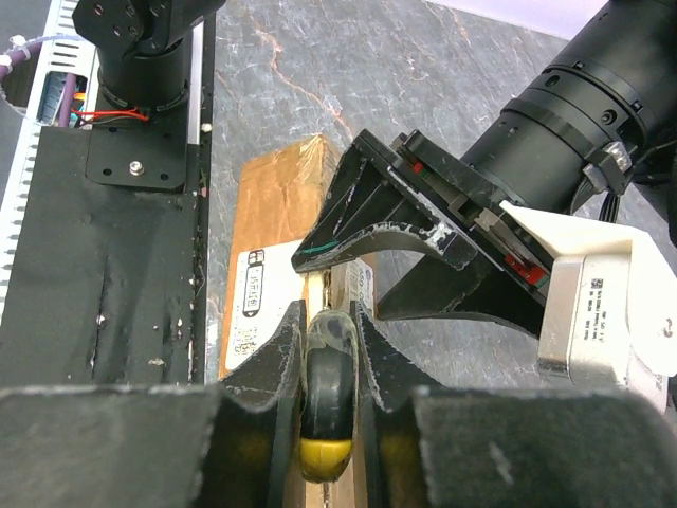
* **which farther the point at column 351, row 138 or the point at column 506, row 114:** point at column 351, row 138
* **estimated depth of the point at column 433, row 130 (mm):** 457
* **the point at column 597, row 98 vs the point at column 606, row 376 closest:** point at column 606, row 376
